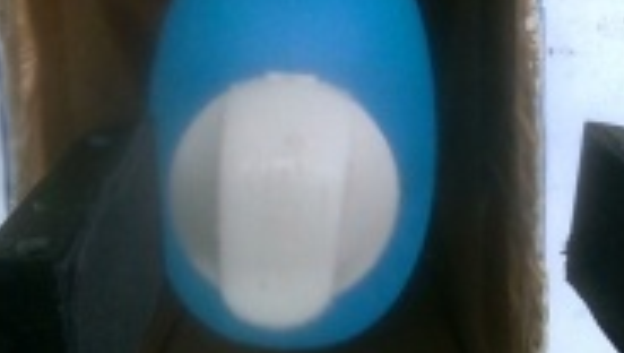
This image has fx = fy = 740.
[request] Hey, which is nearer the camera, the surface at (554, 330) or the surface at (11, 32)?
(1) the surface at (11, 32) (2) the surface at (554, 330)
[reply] 1
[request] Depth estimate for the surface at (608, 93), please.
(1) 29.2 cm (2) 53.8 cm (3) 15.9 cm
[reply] 1
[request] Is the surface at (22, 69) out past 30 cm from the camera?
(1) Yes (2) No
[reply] 2
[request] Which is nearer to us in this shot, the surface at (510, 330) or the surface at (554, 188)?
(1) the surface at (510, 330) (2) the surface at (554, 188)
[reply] 1
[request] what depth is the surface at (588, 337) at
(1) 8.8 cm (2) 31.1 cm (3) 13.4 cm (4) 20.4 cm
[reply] 2
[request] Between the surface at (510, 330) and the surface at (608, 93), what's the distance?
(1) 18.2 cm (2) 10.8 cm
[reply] 1
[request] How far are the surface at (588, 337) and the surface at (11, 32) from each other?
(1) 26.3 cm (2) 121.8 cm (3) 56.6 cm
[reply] 1
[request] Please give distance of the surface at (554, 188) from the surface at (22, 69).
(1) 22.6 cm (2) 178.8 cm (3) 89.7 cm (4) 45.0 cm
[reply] 1
